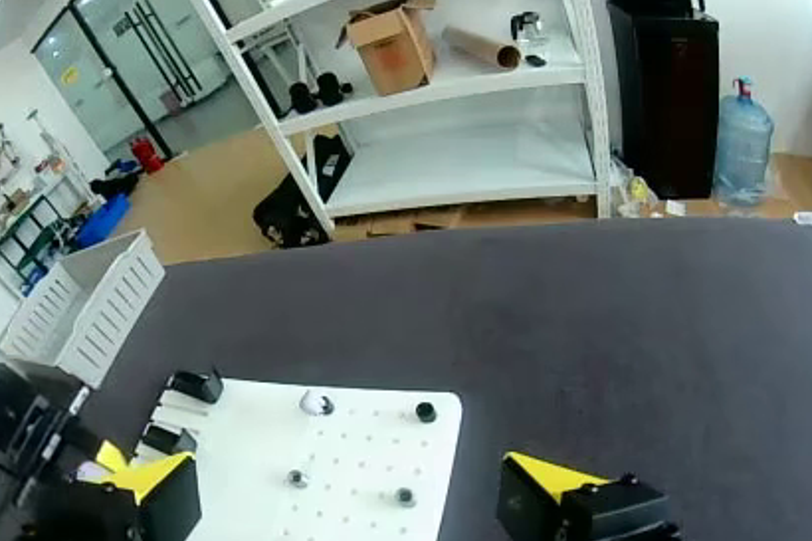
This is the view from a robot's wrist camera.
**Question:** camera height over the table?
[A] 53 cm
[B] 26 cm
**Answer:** [B]

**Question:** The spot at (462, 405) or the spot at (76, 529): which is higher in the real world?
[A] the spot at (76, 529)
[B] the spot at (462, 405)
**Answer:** [A]

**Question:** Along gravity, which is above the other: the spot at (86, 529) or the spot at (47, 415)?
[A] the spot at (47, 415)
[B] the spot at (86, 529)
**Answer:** [B]

